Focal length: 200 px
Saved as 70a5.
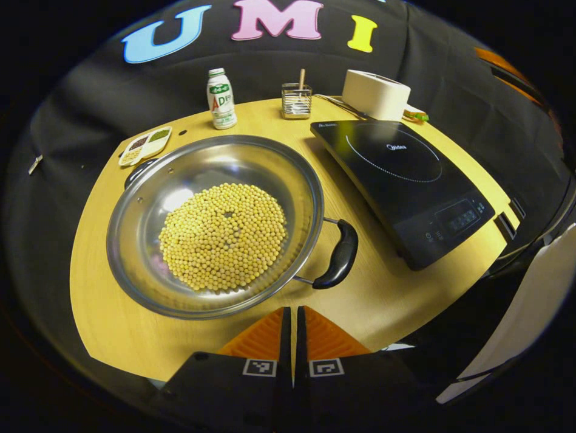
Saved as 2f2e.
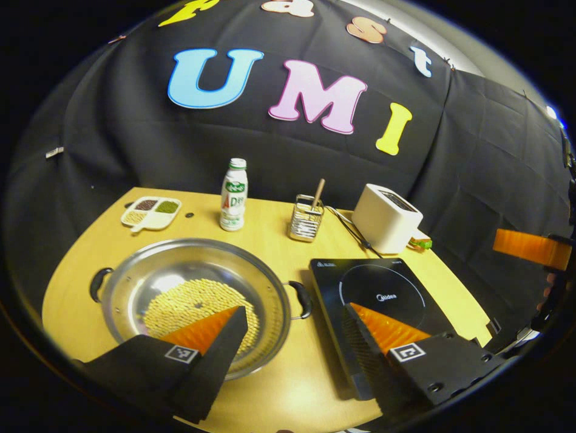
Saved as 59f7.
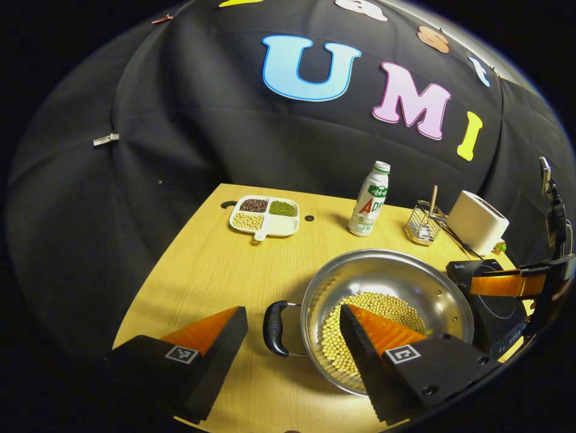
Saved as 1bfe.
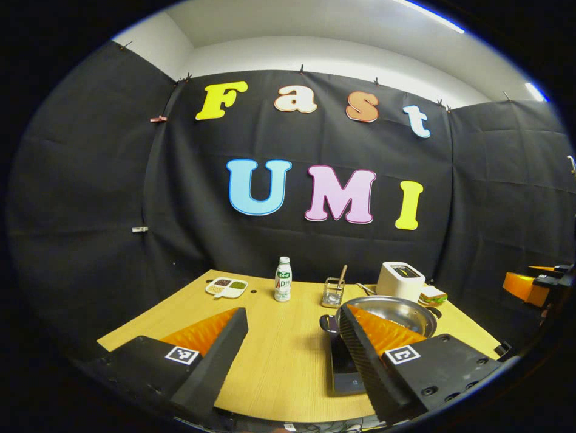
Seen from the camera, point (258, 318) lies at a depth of 571 millimetres.
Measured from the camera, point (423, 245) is 925 millimetres away.
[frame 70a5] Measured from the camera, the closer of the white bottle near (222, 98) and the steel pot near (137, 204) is the steel pot.
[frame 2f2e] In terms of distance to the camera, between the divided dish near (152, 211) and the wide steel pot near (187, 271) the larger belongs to the divided dish.
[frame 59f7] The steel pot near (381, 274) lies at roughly 298 millimetres from the camera.
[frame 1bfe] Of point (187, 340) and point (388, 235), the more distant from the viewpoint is point (388, 235).
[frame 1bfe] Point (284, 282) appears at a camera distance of 696 millimetres.
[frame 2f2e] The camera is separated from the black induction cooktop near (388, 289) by 319 millimetres.
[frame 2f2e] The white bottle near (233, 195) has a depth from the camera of 454 millimetres.
